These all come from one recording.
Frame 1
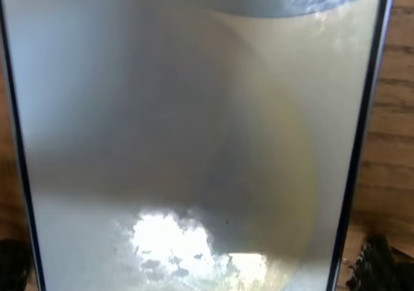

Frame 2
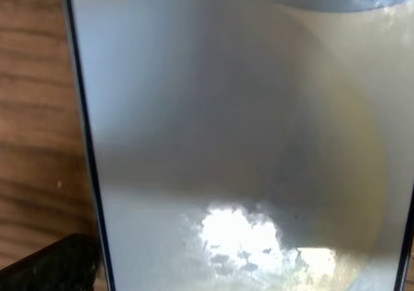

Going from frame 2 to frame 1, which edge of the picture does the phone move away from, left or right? right
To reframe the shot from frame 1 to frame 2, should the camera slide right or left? left
